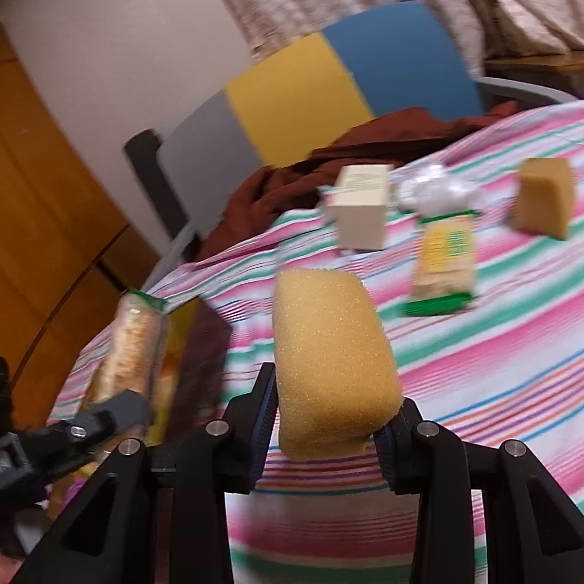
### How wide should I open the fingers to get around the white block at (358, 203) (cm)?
5.4 centimetres

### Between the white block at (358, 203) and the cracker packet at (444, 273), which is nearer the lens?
The cracker packet

